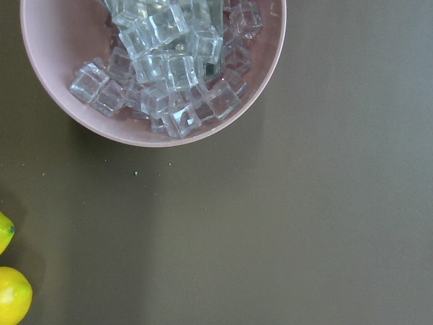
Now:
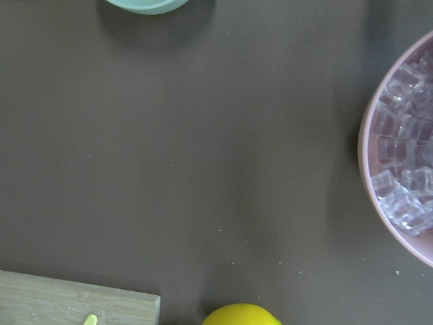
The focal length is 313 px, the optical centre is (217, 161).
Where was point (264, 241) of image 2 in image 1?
[8, 143]
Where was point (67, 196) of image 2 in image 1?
out of view
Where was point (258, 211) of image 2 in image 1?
[1, 112]
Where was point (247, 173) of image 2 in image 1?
out of view
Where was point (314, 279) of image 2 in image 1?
[58, 182]
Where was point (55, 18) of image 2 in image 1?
out of view
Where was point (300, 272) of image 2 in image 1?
[44, 175]
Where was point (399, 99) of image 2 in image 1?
out of view
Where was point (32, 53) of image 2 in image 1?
out of view
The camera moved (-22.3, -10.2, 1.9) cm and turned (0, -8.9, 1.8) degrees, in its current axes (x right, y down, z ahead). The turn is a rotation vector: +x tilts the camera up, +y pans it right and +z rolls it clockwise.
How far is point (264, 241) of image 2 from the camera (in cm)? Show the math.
Same point in image 1: (8, 143)
Lens distortion: small
Corrected for the turn = (8, 143) rotated by (0, 8.9, -1.8) degrees = (72, 150)
Shift in x = 72 - 264 = -192 px
Pixels from centre = 72 - 217 = -145 px
Depth = (focal length * move right - pixels from centre * move ahead) / shift = (313 * (-22.3) - (-145) * 1.9) / (-192) = (-6979.9 - (-275.5)) / (-192) = -6704.4 / (-192) = 34.9 cm
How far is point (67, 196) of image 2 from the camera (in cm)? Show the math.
Same point in image 1: out of view, so can't triangulate
Estimated depth ≈ 37.5 cm
